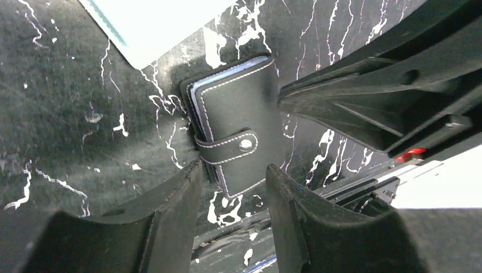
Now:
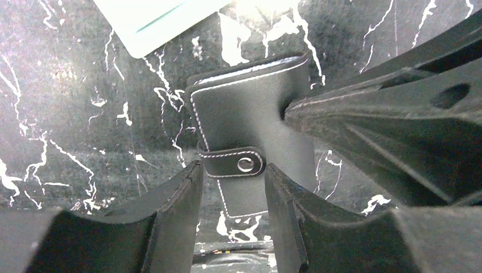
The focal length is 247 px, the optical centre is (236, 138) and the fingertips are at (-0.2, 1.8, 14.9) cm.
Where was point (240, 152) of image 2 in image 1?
[241, 136]
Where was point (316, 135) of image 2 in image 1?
[306, 113]
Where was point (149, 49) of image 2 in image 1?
[150, 60]
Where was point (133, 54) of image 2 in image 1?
[135, 66]
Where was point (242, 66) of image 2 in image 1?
[225, 67]
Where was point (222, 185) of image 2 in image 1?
[224, 170]
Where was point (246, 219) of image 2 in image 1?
[232, 200]
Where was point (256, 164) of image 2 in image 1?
[253, 143]
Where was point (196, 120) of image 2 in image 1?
[198, 117]
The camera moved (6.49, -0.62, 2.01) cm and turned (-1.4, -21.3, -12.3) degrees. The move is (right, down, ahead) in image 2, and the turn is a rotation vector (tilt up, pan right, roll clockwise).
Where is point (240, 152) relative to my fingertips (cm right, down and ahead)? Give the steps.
In image 1: (241, 136)
Lens distortion: small
Without the rotation = (241, 136) rotated by (1.4, 21.3, 12.3) degrees = (338, 141)
Disparity in x = 338 - 240 = 98 px
Pixels from centre = 338 - 236 = 102 px
Depth = (focal length * move right - pixels from centre * move ahead) / disparity = (247 * 6.49 - 102 * 2.01) / 98 = (1603.03 - 205.02) / 98 = 1398.01 / 98 = 14.3 cm
Right of the camera = (x - centre x) * depth / focal length = (240 - 236) * 14.3 / 247 = 0.2 cm
Down from the camera = (y - centre y) * depth / focal length = (152 - 138) * 14.3 / 247 = 0.8 cm
Offset = (right, down, depth) - fingertips = (0.2, 0.8, 14.3) - (-0.2, 1.8, 14.9) = (0.4, -1.0, -0.6) cm
Would closing now pinch that exact spot? maybe
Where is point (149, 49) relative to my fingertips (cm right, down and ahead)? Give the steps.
In image 1: (150, 60)
Lens distortion: small
Without the rotation = (150, 60) rotated by (1.4, 21.3, 12.3) degrees = (262, 51)
Disparity in x = 262 - 149 = 113 px
Pixels from centre = 262 - 236 = 26 px
Depth = (focal length * move right - pixels from centre * move ahead) / disparity = (247 * 6.49 - 26 * 2.01) / 113 = (1603.03 - 52.26) / 113 = 1550.77 / 113 = 13.7 cm
Right of the camera = (x - centre x) * depth / focal length = (149 - 236) * 13.7 / 247 = -4.8 cm
Down from the camera = (y - centre y) * depth / focal length = (49 - 138) * 13.7 / 247 = -4.9 cm
Offset = (right, down, depth) - fingertips = (-4.8, -4.9, 13.7) - (-0.2, 1.8, 14.9) = (-4.6, -6.7, -1.2) cm
Would closing now pinch that exact spot? no
